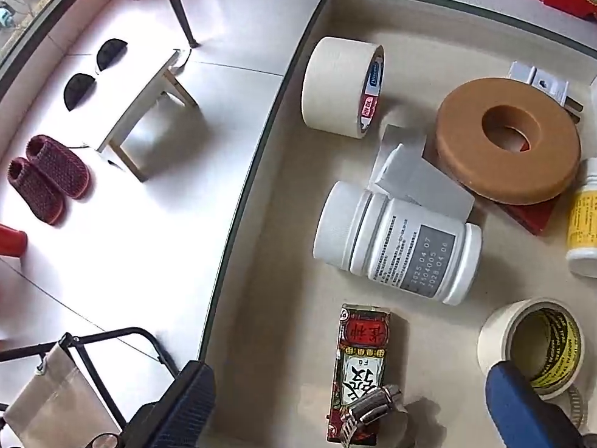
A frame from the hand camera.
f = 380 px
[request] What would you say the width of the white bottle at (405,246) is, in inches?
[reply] ~1.3 in
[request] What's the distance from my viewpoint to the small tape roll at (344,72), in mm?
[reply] ~151 mm
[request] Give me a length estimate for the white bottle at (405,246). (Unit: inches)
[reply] ~2.6 in
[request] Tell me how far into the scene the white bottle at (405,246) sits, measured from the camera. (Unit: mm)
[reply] ~143 mm
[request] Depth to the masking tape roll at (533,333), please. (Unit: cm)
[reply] ~17.0 cm
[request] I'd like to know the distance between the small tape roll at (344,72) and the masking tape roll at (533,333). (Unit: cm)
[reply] ~15.4 cm
